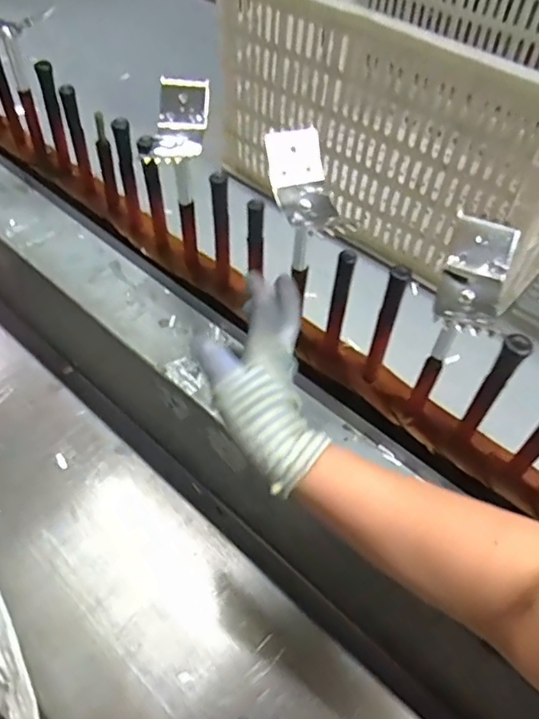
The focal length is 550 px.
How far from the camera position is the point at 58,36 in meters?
1.039

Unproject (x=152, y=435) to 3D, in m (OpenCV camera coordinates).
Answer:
(-0.148, 0.097, 0.704)

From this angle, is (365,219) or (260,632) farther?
(365,219)

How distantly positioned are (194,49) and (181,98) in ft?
1.820

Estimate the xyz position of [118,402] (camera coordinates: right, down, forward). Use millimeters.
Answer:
(-199, 57, 731)

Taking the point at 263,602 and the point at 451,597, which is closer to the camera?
the point at 451,597

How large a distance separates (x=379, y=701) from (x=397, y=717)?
2.2 cm

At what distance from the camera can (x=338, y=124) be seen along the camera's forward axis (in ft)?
2.001

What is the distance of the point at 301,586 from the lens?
62.2cm

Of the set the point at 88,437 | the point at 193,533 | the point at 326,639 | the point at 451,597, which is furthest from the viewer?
the point at 88,437

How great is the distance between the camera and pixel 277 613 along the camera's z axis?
0.594 metres

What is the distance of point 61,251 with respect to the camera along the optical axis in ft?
2.205

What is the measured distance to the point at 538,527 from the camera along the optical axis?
1.241 ft

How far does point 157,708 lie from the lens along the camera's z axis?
541 mm

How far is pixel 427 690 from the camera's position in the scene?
0.555m

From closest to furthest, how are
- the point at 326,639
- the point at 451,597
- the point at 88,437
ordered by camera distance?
the point at 451,597 < the point at 326,639 < the point at 88,437

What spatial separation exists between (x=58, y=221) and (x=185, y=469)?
351 mm

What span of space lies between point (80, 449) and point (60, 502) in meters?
0.070

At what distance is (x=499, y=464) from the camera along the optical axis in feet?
1.603

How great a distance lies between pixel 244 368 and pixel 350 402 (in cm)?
16.2

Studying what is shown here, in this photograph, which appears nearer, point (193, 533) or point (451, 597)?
point (451, 597)

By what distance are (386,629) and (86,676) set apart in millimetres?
308

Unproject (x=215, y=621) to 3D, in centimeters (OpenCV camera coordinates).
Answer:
(-5.7, 27.7, 58.5)
